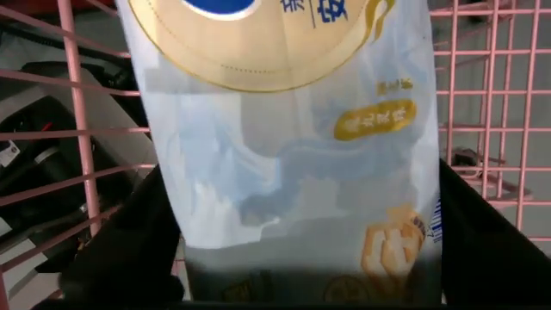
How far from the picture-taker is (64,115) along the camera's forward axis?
0.590m

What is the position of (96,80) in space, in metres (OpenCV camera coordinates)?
(-0.352, -0.150, 0.573)

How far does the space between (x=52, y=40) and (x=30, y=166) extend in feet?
1.300

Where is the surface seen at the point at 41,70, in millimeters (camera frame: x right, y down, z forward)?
(-480, -177, 595)

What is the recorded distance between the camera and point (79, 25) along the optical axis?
31.29 inches

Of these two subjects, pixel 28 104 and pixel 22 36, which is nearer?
pixel 28 104

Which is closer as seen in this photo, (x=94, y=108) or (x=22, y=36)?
(x=94, y=108)

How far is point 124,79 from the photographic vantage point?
2.020ft

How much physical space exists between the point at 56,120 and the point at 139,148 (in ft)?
0.625

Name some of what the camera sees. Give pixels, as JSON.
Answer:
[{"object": "pack", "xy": [293, 172]}]

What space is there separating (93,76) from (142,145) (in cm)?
16.5

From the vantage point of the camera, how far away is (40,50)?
32.52 inches

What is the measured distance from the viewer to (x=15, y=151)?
2.119ft

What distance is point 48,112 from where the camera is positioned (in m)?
0.601

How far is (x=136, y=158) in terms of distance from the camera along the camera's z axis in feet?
1.965

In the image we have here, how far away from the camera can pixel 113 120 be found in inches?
22.52

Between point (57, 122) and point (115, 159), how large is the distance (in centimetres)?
15.3
